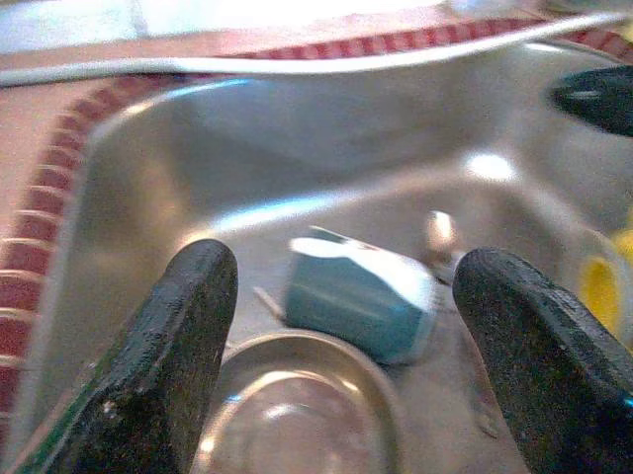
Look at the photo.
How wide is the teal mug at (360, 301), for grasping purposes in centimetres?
6.7 centimeters

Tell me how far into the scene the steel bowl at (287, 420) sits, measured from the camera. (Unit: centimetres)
24.9 centimeters

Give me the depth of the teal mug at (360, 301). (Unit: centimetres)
25.8 centimeters

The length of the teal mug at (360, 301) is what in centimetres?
10.0 centimeters

